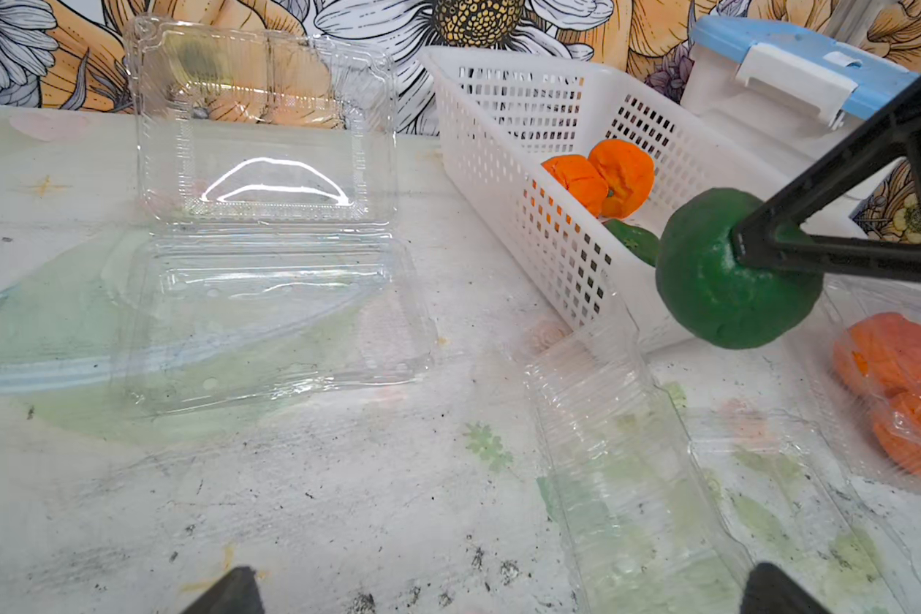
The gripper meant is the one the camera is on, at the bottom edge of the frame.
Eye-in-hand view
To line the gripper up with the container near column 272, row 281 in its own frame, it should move 15.8 cm to the left and 4.1 cm down.
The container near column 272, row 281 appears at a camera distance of 33.0 cm.
